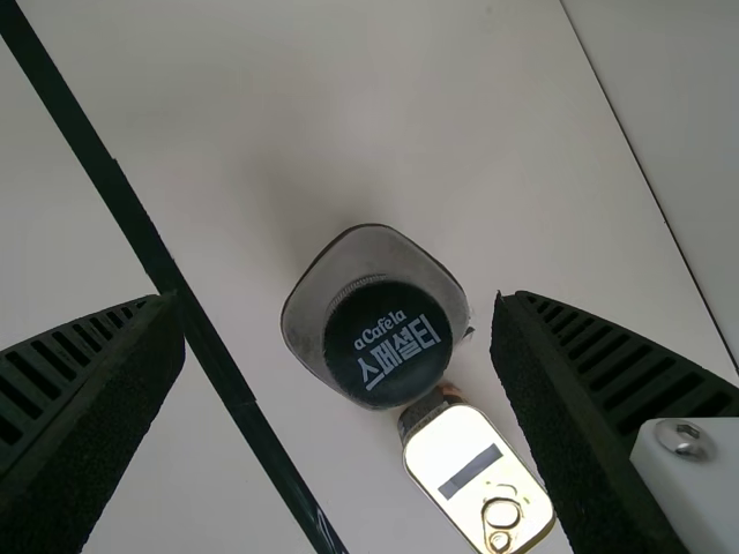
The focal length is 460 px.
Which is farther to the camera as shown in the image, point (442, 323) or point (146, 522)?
point (146, 522)

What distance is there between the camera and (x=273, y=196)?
0.291m

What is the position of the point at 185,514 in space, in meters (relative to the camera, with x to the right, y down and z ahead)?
(-0.124, 0.159, 0.301)

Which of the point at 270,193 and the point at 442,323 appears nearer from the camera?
the point at 442,323

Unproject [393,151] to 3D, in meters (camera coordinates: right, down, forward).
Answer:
(0.015, -0.081, 0.293)

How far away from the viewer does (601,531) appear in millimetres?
63

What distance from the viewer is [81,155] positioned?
282 mm

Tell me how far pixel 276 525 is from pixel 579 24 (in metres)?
0.388

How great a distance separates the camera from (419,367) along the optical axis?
0.135 metres

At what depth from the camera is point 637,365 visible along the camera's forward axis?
80 millimetres

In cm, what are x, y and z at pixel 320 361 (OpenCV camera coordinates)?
(-1.9, 3.3, 17.3)

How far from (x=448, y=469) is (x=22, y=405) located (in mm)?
233

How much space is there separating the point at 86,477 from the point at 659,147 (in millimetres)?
332

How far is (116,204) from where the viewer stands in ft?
0.936

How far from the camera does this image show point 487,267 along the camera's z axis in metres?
0.302

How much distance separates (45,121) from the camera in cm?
27.9

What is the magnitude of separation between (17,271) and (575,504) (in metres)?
0.335

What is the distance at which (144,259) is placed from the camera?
0.947ft

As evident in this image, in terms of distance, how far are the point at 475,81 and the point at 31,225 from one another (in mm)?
297
